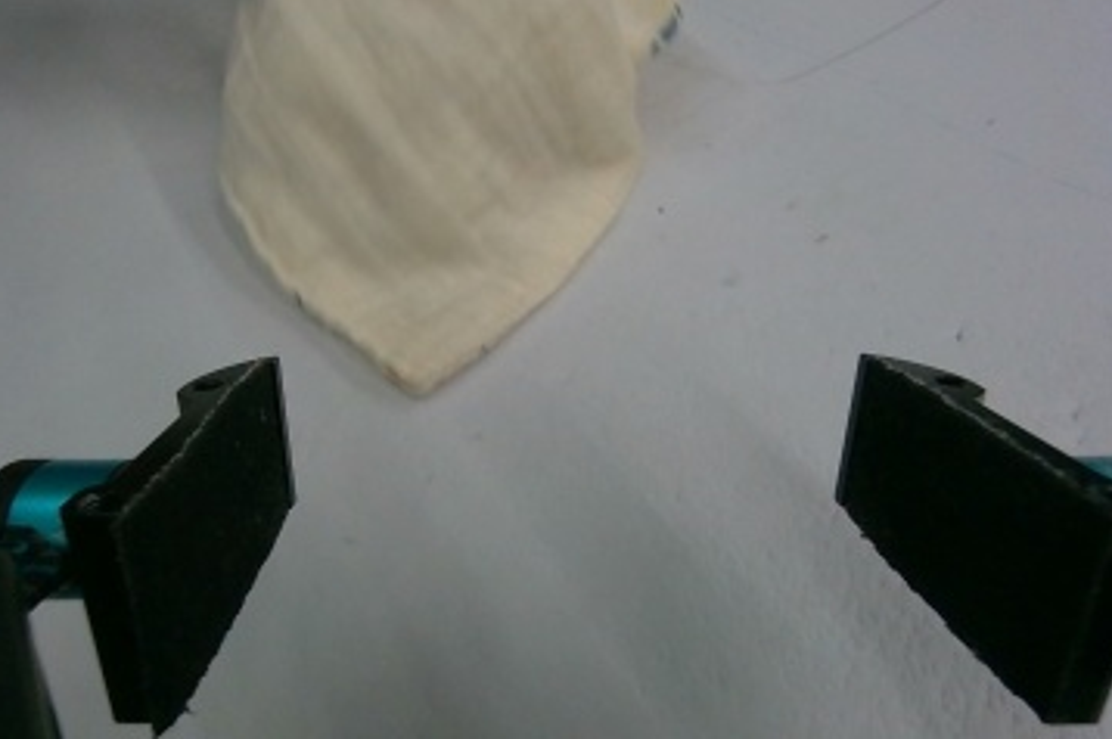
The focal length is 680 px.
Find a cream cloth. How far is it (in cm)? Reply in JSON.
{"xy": [433, 156], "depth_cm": 17.3}
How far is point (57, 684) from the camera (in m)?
0.12
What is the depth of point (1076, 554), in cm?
6.3
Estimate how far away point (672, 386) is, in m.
0.16
